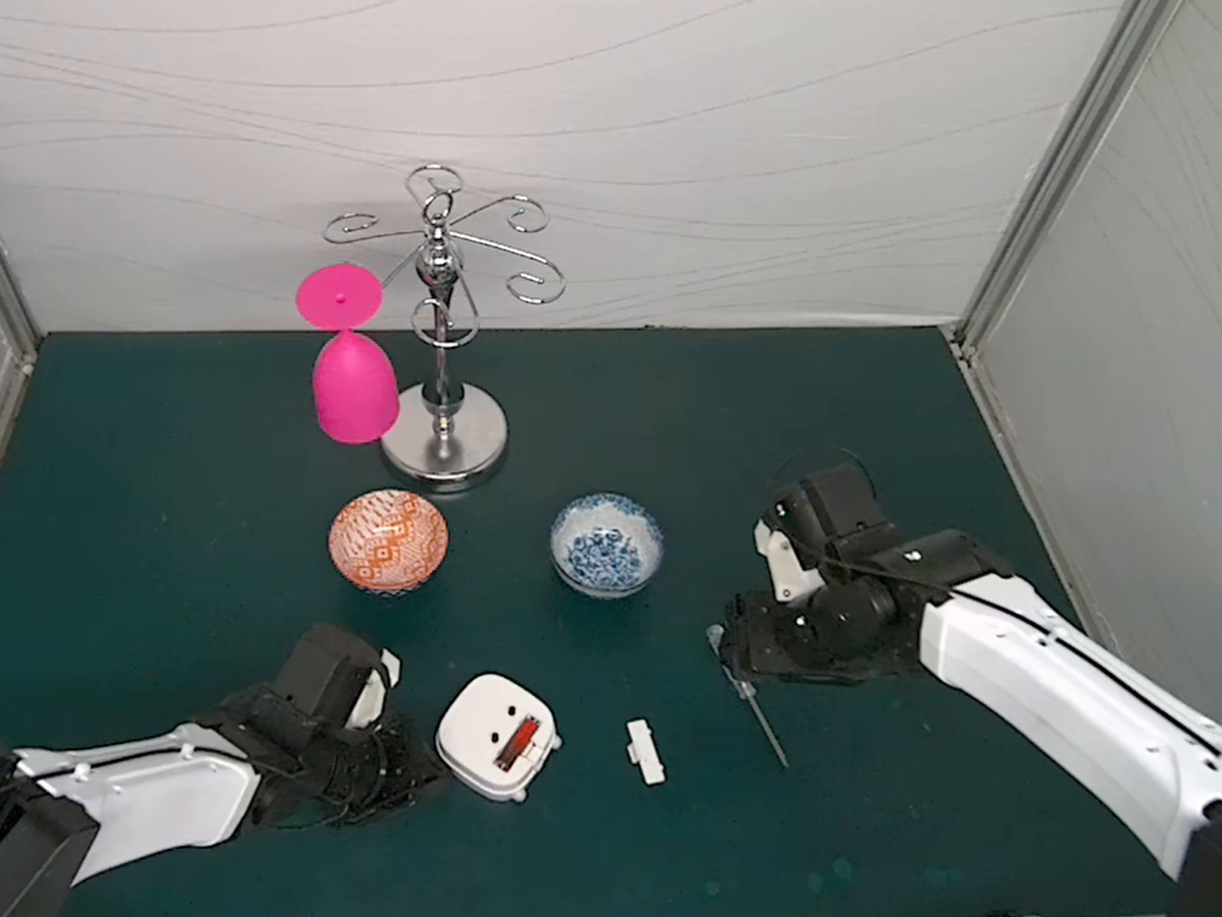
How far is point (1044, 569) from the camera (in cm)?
103.5
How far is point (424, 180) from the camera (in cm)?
97.0
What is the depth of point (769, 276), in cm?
120.7
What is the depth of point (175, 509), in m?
1.067
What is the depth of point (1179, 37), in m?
0.933
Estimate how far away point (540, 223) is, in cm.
94.6
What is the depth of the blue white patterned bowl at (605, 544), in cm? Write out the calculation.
Real size ~ 10.7 cm
Opposite edges: (605, 491), (605, 598)
Size in pixels = 598 - 491 = 107 px
Focal length ~ 1000 px
Distance = focal length * real size / size in pixels = 1000 * 10.7 / 107 = 100.0 cm
